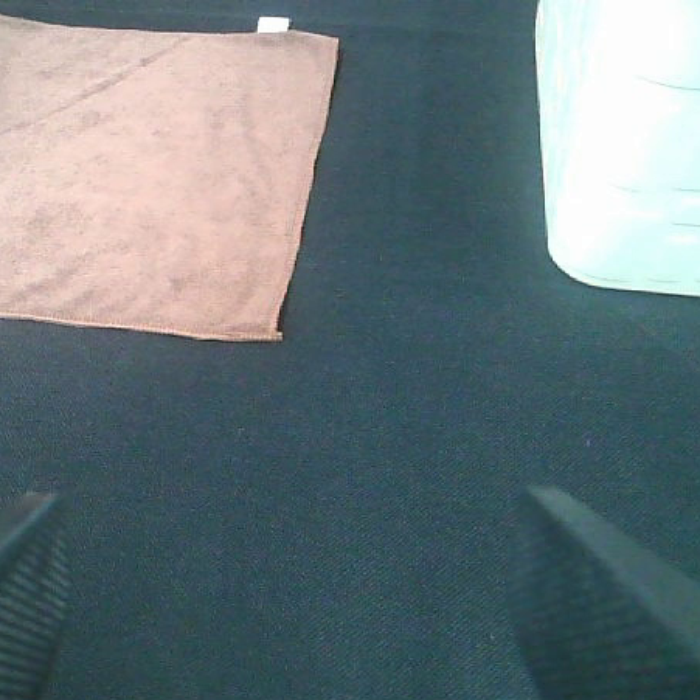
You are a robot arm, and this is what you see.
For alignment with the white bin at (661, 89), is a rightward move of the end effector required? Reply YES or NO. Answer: YES
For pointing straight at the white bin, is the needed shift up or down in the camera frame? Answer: up
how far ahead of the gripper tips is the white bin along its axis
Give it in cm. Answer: 27.5 centimeters
